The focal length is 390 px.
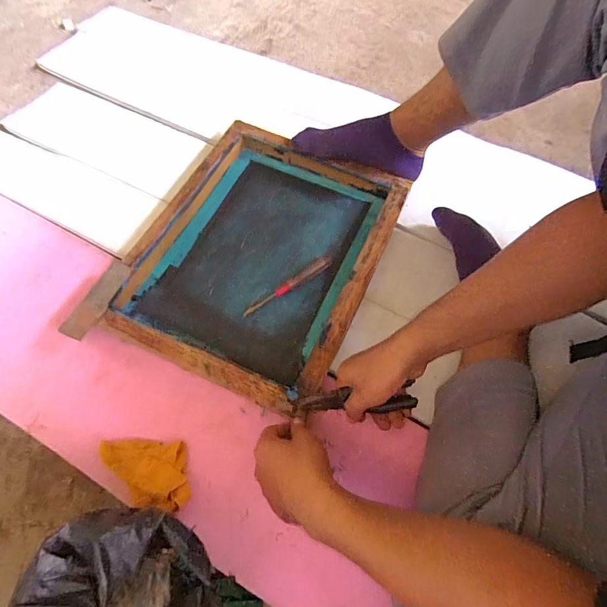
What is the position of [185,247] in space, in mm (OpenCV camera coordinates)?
(-196, -93, 642)

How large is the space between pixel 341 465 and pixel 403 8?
106.7cm

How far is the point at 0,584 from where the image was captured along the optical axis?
0.451m

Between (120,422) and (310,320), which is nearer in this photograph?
(120,422)

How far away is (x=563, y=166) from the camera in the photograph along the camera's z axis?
2.438 feet

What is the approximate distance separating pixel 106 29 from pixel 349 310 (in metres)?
0.917

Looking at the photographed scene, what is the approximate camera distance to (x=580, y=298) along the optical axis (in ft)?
1.194

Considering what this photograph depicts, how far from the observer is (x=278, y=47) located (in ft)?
2.934

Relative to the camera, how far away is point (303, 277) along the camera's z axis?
609 mm

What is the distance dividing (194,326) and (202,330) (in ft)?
0.048

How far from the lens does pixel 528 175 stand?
2.515 feet

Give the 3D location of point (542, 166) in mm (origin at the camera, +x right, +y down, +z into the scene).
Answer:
(465, -265, 749)

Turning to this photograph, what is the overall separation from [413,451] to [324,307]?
24.0cm

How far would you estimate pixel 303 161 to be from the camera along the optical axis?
70.6 centimetres

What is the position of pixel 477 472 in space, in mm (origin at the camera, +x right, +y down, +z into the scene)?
(191, 186, 424)

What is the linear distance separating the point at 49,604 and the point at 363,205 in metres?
0.642

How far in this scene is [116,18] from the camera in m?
0.913

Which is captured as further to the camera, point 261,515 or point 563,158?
point 563,158

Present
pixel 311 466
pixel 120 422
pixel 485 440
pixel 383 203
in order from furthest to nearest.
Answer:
1. pixel 383 203
2. pixel 120 422
3. pixel 485 440
4. pixel 311 466

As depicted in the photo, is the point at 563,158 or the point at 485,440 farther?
the point at 563,158

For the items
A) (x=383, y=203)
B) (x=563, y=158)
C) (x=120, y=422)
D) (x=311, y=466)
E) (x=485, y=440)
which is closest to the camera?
(x=311, y=466)

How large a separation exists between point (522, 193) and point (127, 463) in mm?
850

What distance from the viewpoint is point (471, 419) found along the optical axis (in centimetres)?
47.5
